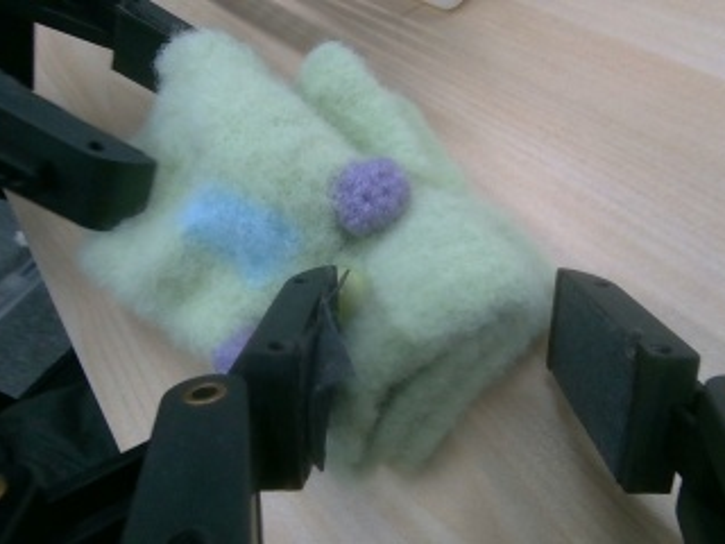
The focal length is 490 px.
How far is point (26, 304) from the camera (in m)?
1.188
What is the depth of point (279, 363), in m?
0.067
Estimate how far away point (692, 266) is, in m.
0.116
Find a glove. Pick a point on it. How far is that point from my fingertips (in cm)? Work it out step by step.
Where the fingertips would meet: at (439, 300), depth ≈ 11.2 cm
Glove: at (309, 180), depth ≈ 11.0 cm
Forward = object depth - fingertip depth = 11.0 - 11.2 = -0.2 cm
Right of the fingertips ≈ -2.9 cm
Down from the fingertips ≈ -2.7 cm
Distance = √(forward² + right² + down²) = √((-0.2)² + (-2.9)² + (-2.7)²) = 4.0 cm
